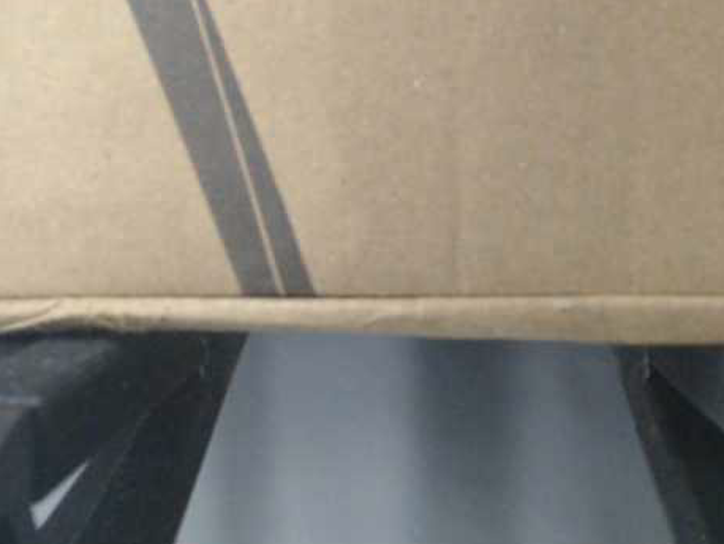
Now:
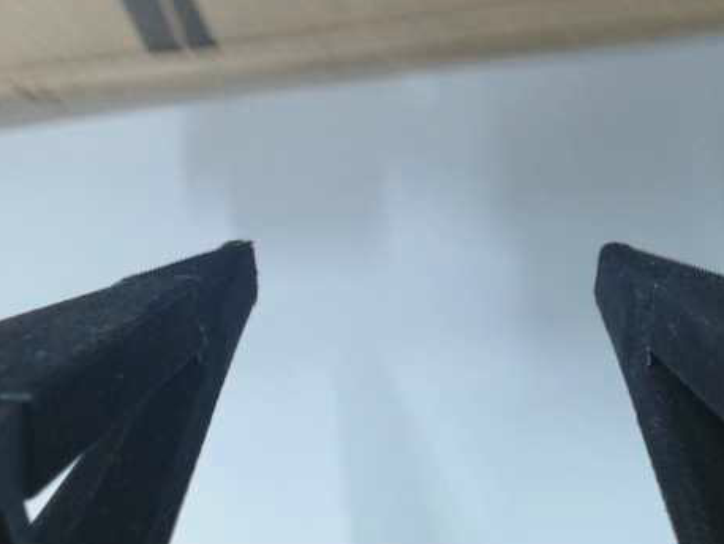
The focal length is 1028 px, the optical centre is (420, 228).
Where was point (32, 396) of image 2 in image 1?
on the gripper
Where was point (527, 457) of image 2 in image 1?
out of view
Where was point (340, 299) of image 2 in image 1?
out of view
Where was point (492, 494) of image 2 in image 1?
out of view
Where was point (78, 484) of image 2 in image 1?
on the gripper
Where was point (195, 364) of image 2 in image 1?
on the gripper
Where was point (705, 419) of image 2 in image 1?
on the gripper
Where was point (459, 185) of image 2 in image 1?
out of view
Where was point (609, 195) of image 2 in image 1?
out of view
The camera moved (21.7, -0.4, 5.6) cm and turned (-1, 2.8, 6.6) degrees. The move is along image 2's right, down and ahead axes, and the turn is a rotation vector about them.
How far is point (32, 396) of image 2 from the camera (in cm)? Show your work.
Match in image 1: it moves with the camera, so can't triangulate
Depth ≈ 8.9 cm
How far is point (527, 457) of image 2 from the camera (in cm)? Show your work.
Match in image 1: out of view, so can't triangulate
Depth ≈ 27.4 cm
